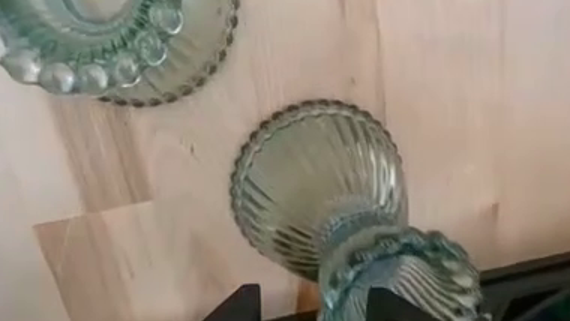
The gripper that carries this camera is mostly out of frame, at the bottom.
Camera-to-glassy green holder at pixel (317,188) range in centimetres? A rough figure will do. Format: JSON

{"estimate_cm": 17}

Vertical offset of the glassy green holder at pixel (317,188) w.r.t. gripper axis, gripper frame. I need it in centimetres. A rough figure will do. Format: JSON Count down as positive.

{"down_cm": -1}

